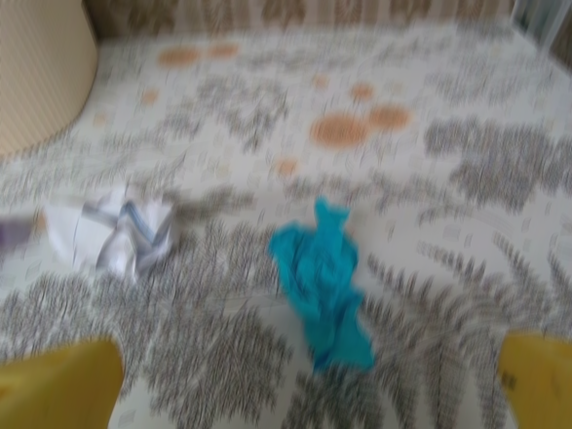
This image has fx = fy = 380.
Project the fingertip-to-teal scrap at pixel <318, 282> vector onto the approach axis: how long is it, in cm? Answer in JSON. {"value_cm": 6.9}
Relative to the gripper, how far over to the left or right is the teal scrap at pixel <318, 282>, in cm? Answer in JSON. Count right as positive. {"right_cm": 0.5}
